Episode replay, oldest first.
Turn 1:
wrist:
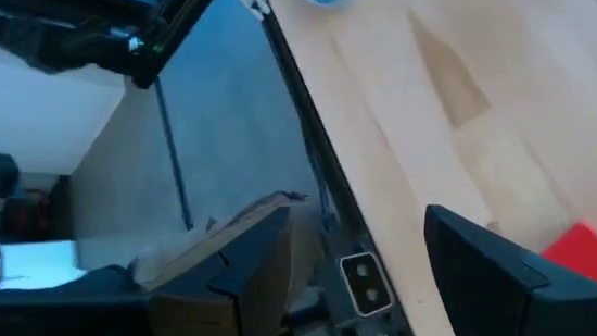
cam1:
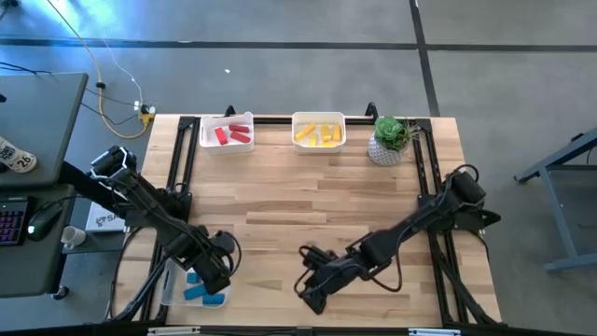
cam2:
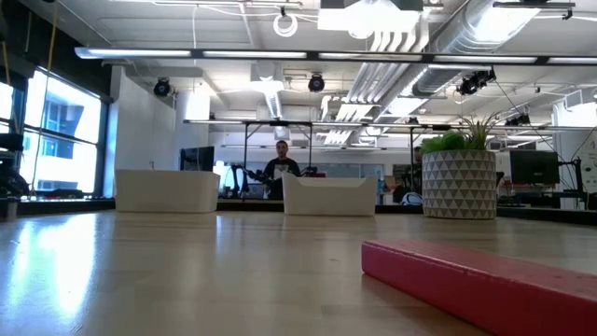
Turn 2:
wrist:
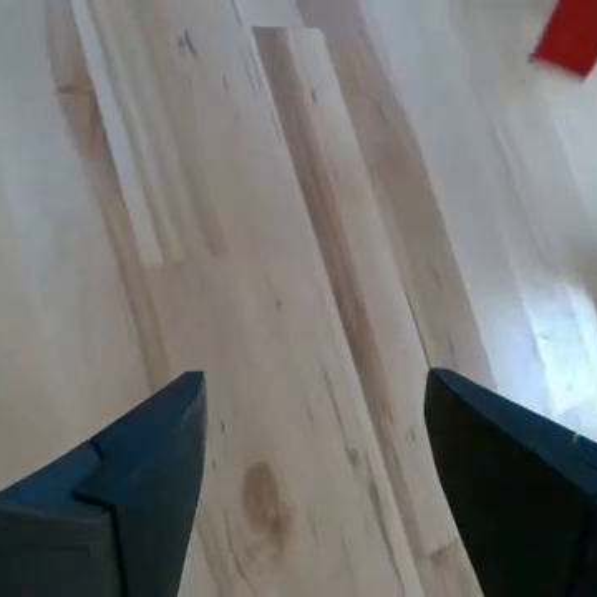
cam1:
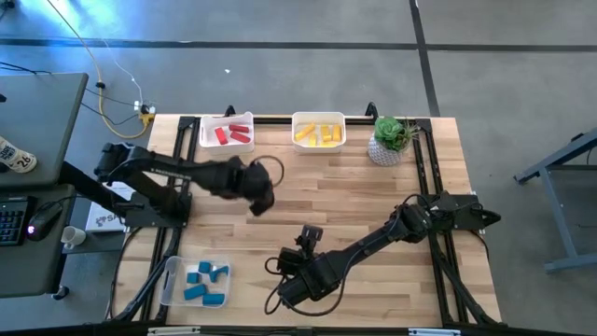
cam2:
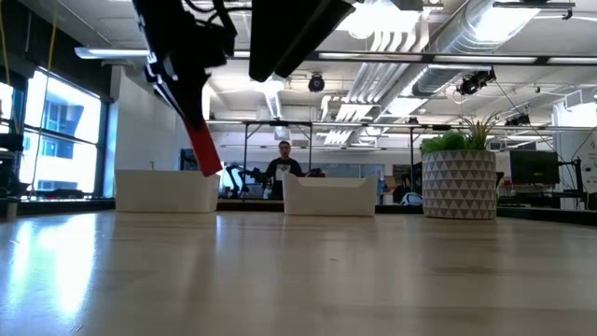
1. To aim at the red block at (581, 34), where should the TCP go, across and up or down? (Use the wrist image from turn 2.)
Right by 125 millimetres, then up by 83 millimetres
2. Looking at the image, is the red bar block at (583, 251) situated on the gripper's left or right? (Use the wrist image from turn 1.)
Right
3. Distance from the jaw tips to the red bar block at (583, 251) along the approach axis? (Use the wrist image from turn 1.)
About 72 millimetres
